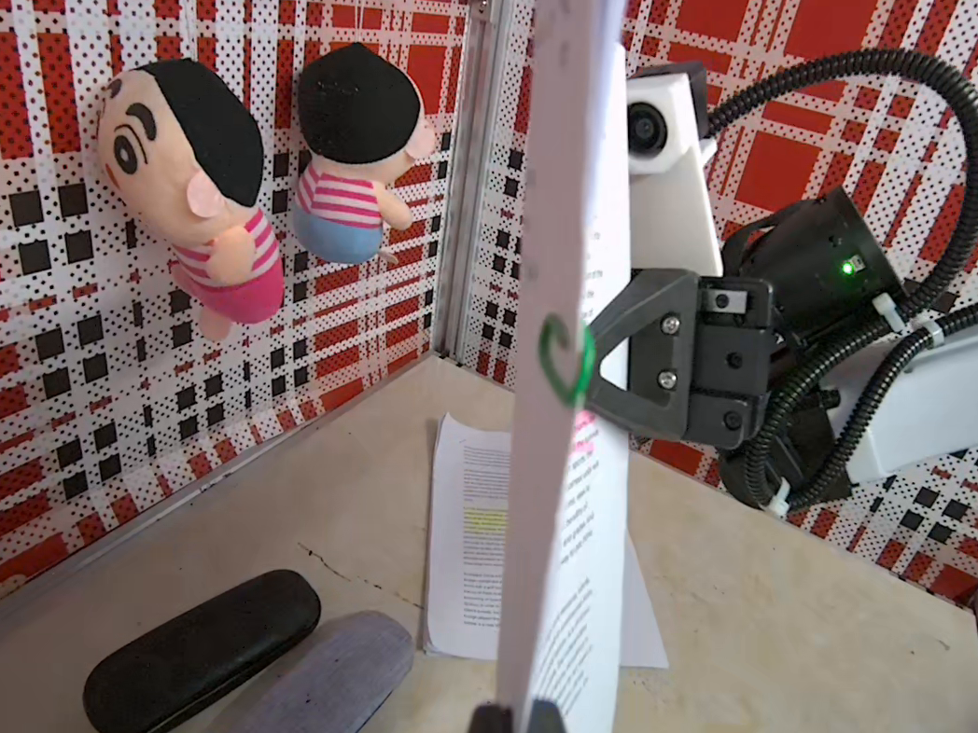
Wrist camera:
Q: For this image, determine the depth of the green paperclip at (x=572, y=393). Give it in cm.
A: about 6.7 centimetres
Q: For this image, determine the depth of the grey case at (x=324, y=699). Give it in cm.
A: about 43.1 centimetres
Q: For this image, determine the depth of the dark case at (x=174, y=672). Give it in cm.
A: about 43.1 centimetres
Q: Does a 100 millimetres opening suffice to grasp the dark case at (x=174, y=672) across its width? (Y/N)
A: Y
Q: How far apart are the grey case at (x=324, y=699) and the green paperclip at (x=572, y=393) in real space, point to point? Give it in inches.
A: about 17.2 inches
